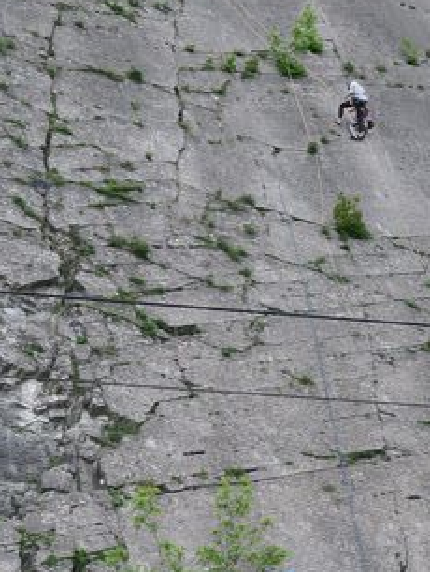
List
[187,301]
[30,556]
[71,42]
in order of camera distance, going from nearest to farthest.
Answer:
[30,556] < [187,301] < [71,42]

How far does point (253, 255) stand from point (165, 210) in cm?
183

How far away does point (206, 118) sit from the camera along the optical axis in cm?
3135

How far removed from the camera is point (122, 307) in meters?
26.3

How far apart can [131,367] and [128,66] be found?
902 cm

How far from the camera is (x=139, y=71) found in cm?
3184

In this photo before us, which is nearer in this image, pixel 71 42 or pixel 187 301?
pixel 187 301

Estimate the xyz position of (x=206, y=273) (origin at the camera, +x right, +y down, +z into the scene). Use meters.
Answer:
(-0.14, -0.21, 27.41)

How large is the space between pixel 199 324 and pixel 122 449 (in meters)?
3.39

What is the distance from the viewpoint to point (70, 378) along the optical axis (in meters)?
24.6

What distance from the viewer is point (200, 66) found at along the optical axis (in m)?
32.8

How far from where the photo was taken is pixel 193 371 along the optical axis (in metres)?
25.2

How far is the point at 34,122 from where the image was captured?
29507 mm

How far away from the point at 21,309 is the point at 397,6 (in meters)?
15.4

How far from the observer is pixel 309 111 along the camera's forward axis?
32.5 meters

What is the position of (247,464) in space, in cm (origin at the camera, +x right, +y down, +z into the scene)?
(49, 269, 2382)

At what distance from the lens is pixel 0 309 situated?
25.4 metres

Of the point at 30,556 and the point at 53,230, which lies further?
the point at 53,230

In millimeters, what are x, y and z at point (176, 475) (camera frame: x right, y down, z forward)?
(-564, 2797, 23324)

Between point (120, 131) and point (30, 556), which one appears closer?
point (30, 556)

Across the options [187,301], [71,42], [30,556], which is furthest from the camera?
[71,42]

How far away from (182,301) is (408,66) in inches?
437

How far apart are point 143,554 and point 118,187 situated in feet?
28.8
